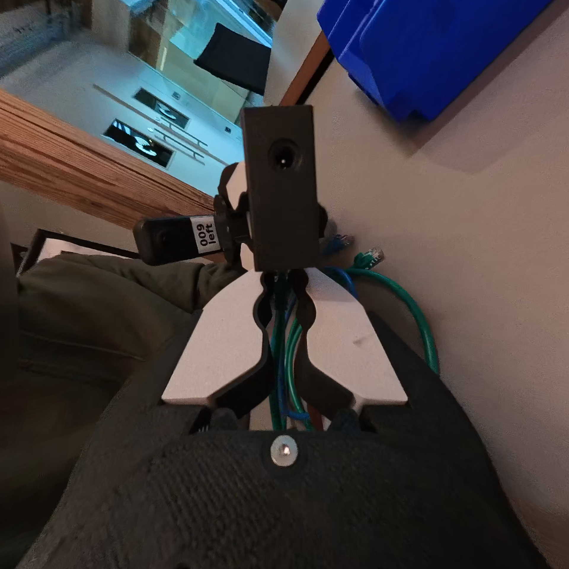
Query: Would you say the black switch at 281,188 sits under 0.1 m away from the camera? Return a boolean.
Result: True
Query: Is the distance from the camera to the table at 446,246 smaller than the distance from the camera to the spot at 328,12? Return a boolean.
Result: True
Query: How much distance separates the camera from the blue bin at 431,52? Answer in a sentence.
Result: The camera sees the blue bin at 431,52 at a depth of 0.178 m.
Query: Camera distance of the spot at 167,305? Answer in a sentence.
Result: In this image, the depth of the spot at 167,305 is roughly 0.410 m.
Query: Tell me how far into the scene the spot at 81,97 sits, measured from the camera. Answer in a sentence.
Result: The spot at 81,97 has a depth from the camera of 3.105 m.
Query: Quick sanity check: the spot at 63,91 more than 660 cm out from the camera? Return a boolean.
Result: False
